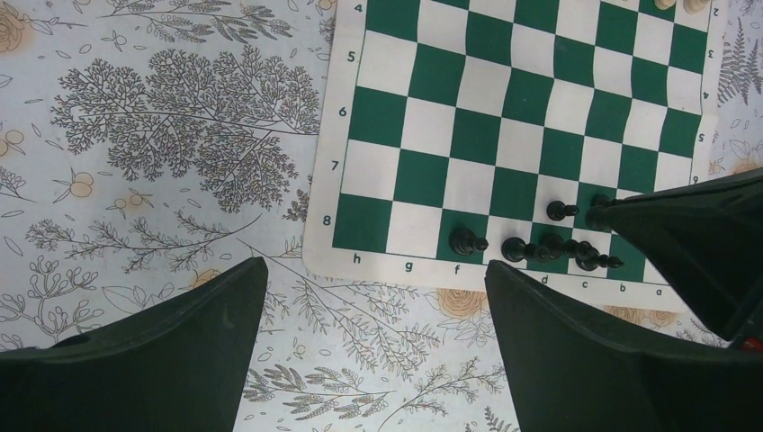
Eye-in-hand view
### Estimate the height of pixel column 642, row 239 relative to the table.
It's 10.0 cm up.

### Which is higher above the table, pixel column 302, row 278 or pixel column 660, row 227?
Pixel column 660, row 227 is higher.

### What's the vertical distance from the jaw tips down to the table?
I'd estimate 11.8 cm.

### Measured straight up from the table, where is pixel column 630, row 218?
Its height is 9.7 cm.

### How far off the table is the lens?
The camera is at 26.4 cm.

